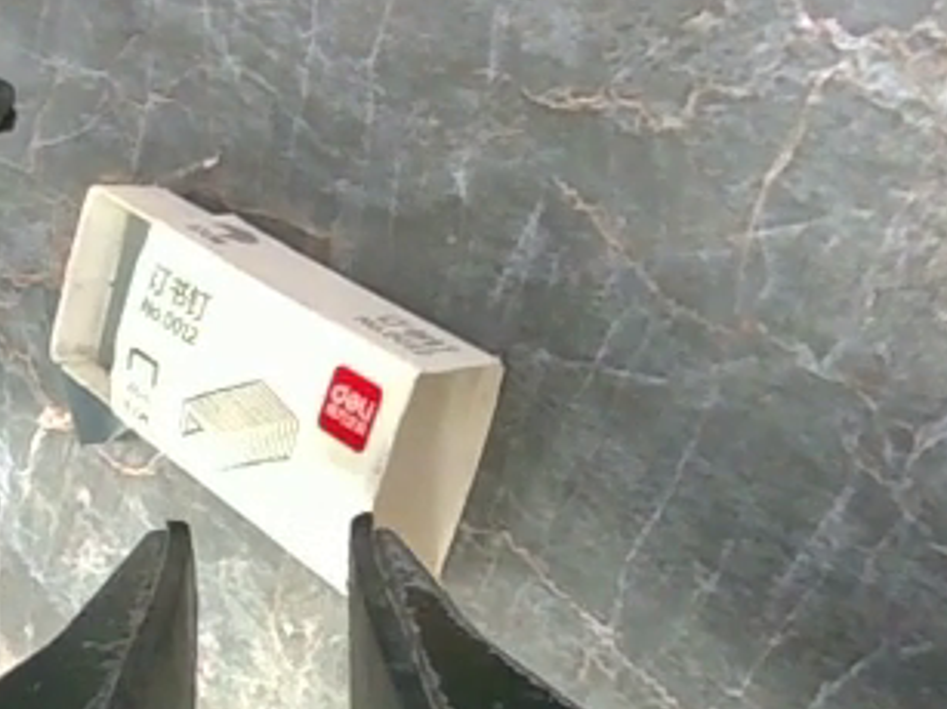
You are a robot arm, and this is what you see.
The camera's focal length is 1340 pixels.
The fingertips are 0.029 m off the table.
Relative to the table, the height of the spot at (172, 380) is 0.017 m.
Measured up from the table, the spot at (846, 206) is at 0.000 m.
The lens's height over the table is 0.124 m.
